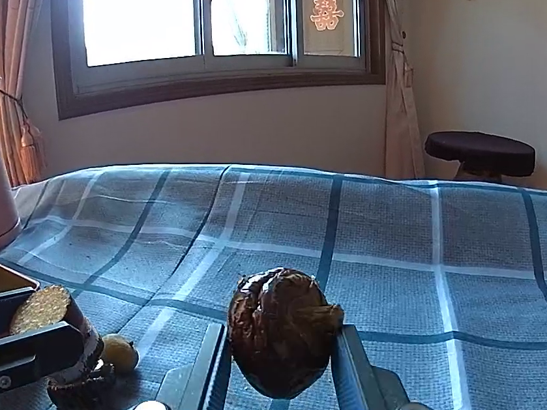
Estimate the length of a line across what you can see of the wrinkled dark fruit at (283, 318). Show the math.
Real span ~ 3.8 cm
Edges: (258, 391), (301, 271)
Apparent span = sqrt((301 - 258)**2 + (391 - 271)**2) = 127 px
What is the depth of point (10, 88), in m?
0.856
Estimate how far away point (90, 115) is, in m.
1.138
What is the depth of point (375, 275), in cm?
34.2
